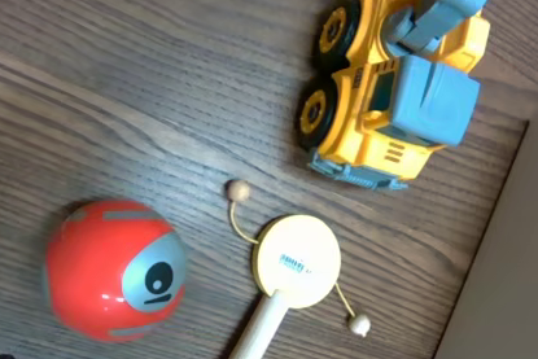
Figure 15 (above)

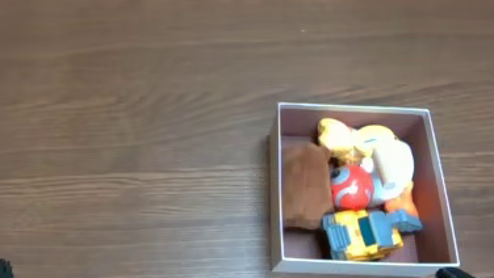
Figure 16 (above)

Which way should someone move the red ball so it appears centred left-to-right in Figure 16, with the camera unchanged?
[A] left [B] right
A
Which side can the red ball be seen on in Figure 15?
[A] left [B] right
A
